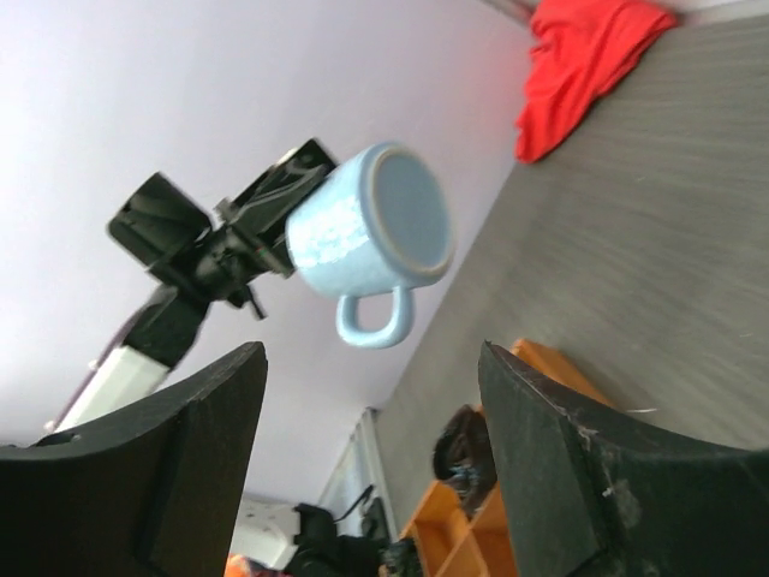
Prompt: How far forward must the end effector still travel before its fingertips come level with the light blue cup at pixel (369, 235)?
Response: Still 13.1 cm.

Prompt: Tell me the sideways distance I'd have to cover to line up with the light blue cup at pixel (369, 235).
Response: I'd say 0.3 cm left.

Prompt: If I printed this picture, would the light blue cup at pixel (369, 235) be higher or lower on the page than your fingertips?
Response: The light blue cup at pixel (369, 235) is higher in the picture.

